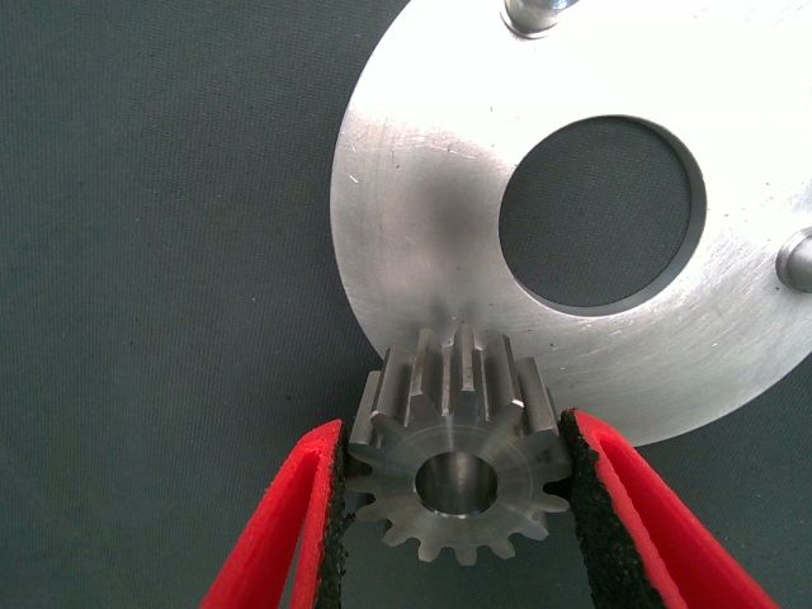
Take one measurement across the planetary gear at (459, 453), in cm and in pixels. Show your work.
Actual size ~ 4.7 cm
Endpoints: (459, 329), (459, 562)
Apparent size = 562 - 329 = 233 px
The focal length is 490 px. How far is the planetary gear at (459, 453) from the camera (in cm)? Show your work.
Distance = focal length * actual size / apparent size = 490 * 4.7 / 233 = 9.9 cm
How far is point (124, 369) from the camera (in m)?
0.16
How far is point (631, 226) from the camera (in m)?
0.13
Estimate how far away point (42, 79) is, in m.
0.13
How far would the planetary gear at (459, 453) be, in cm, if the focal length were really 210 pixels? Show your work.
Distance = focal length * actual size / apparent size = 210 * 4.7 / 233 = 4.2 cm
